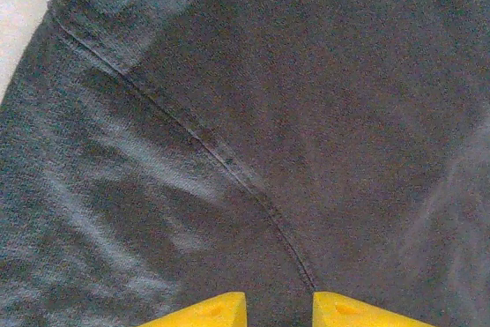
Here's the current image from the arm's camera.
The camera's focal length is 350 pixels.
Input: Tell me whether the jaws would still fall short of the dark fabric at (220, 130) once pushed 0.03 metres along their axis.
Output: yep
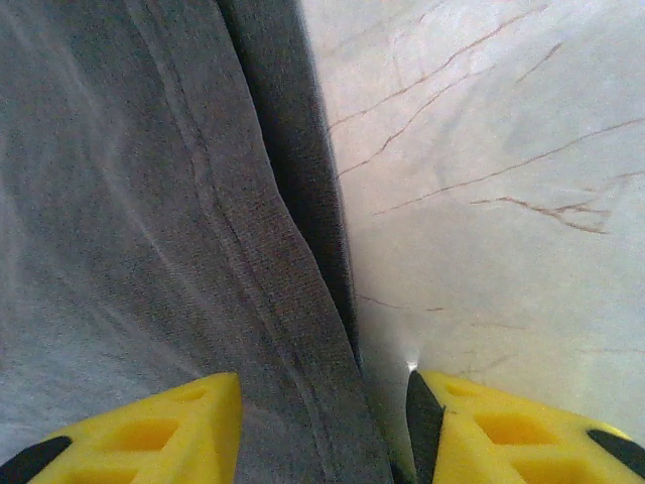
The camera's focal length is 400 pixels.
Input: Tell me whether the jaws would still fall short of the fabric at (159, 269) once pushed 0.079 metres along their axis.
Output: nope
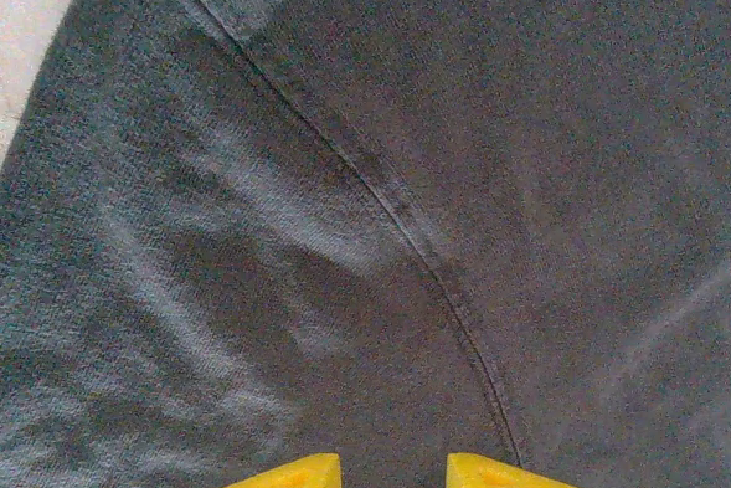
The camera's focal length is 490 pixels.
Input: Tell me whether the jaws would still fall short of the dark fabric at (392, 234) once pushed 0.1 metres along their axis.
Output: nope
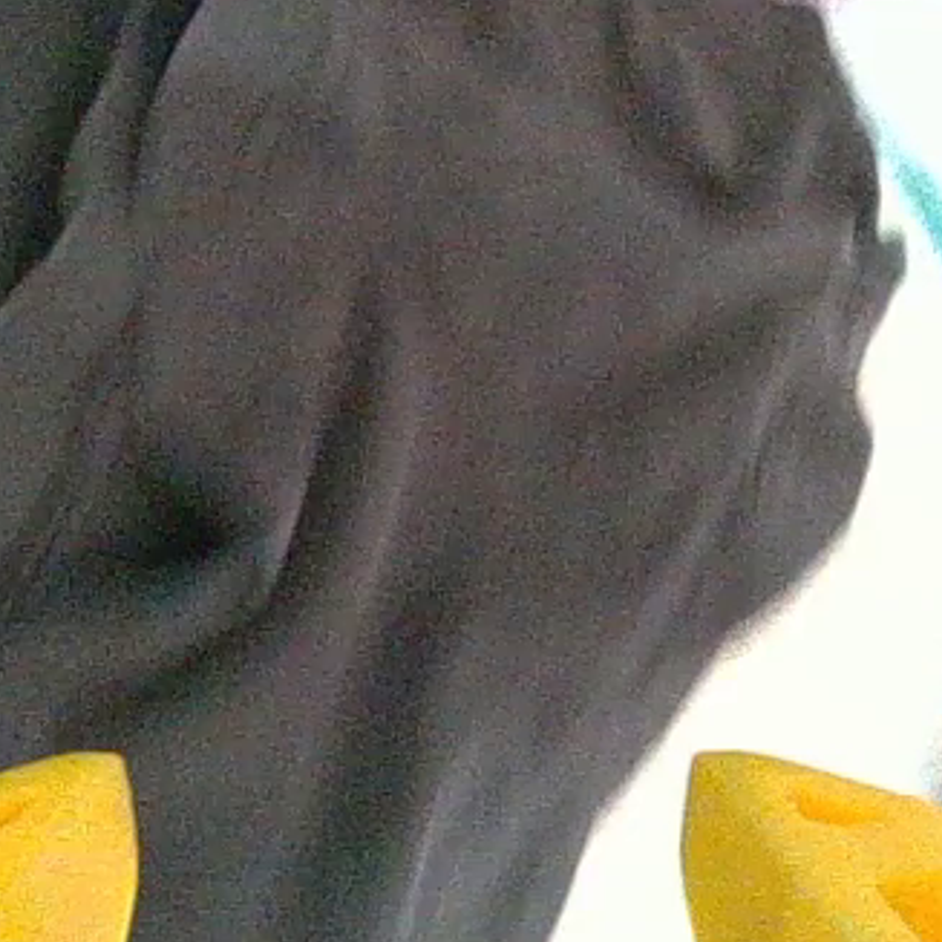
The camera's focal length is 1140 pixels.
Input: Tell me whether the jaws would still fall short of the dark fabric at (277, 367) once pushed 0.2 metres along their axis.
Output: nope
